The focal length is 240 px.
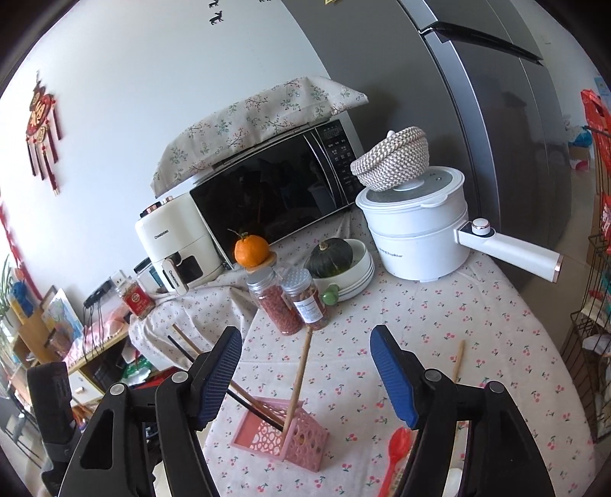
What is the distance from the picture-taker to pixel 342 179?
0.603m

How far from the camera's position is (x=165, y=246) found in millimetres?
614

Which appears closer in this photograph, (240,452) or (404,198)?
(240,452)

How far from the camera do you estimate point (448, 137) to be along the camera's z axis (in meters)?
0.428

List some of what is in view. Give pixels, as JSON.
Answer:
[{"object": "red tasselled wall ornament", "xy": [42, 126]}, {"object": "tall grey refrigerator", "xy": [508, 126]}]

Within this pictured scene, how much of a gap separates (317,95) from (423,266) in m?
0.484

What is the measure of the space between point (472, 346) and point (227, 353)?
13.75 inches

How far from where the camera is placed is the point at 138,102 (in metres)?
0.607

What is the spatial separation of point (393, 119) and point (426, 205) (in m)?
0.437

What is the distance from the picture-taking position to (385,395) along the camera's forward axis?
291 mm

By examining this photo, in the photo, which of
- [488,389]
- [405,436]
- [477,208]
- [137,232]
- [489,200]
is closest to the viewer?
[488,389]

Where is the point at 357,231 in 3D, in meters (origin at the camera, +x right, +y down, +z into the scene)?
(0.156, -0.118, 0.718)

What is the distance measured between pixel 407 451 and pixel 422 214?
35.1 centimetres

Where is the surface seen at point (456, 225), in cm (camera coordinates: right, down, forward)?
(26.7, -7.7, 35.5)

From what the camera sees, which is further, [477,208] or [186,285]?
[186,285]

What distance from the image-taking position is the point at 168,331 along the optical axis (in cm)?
66.1

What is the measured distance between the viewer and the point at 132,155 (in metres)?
0.695

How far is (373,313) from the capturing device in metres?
0.439
